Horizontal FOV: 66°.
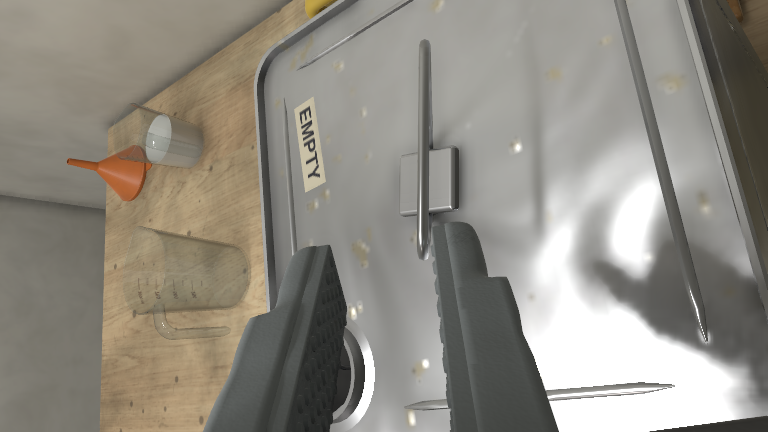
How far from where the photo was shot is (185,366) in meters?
0.985

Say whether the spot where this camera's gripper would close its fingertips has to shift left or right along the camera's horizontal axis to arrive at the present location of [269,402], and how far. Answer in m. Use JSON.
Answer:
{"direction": "left", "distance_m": 0.020}

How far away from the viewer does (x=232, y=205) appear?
0.958 metres

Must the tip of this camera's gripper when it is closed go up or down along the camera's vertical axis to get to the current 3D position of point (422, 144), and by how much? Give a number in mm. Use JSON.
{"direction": "up", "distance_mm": 37}

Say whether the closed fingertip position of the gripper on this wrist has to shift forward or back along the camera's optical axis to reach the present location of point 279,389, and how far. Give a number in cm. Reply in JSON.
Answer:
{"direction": "back", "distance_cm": 5.2}

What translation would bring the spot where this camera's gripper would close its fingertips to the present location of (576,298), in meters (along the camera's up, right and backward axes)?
(-0.016, 0.067, -0.058)

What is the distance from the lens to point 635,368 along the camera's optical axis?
194mm

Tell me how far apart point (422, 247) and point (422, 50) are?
66 mm

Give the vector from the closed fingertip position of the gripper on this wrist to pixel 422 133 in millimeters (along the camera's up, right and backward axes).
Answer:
(41, 12, -43)

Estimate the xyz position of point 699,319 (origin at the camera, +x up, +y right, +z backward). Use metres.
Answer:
(-0.032, 0.097, -0.183)

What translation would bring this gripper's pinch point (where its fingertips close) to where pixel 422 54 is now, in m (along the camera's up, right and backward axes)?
(0.068, 0.012, -0.048)

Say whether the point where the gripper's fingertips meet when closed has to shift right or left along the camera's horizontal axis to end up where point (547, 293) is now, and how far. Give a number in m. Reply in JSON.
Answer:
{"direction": "right", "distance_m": 0.059}

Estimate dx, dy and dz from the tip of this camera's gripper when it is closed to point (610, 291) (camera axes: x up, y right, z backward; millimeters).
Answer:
(-12, 76, -51)

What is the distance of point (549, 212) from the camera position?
22.1 cm

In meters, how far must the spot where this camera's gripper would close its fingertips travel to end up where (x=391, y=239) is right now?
0.118

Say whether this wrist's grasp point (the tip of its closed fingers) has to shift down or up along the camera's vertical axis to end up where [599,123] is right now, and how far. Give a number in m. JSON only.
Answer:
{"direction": "up", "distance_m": 0.047}

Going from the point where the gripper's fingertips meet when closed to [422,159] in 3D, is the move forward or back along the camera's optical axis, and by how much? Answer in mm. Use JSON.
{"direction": "forward", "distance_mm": 42}

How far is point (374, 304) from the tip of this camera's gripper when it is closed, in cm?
12.3
